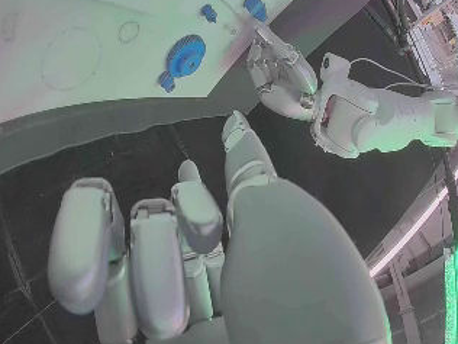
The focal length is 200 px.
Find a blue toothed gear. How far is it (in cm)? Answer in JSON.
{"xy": [187, 54], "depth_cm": 23.2}
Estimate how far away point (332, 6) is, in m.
0.386
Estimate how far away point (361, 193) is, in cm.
110.7
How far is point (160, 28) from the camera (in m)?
0.180
